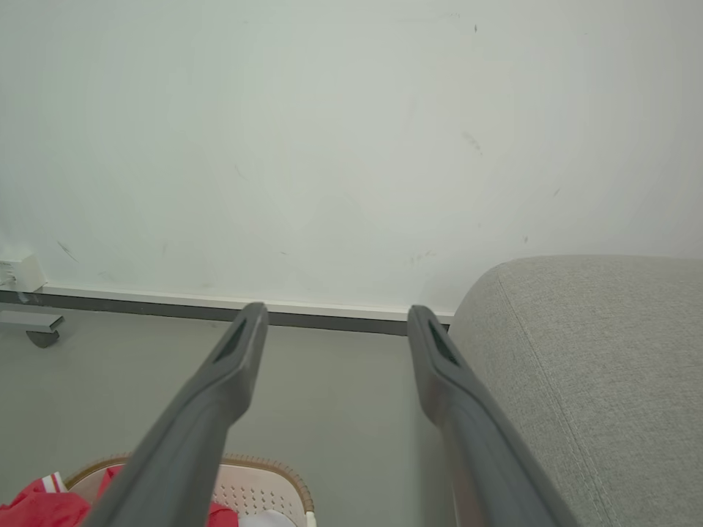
What depth would a depth sensor at the camera report for the surface at <254, 118> (cm)? Just the number. Answer: 65.0
What depth would a depth sensor at the camera report for the surface at <387, 333> (cm)? Just the number. Answer: 83.0
What depth would a depth sensor at the camera report for the surface at <344, 81> (cm)? Just the number. Answer: 60.7
What depth would a depth sensor at the camera report for the surface at <575, 164> (cm)? Just the number. Answer: 62.1
What depth would a depth sensor at the camera report for the surface at <597, 339> (cm)? Just the number. Answer: 30.3
What depth would a depth sensor at the camera report for the surface at <203, 476> (cm)? Just the number. Answer: 6.6
I'd like to know the distance between the surface at <203, 476> and the surface at <575, 164>. Use cm. Just the number. Answer: 71.9
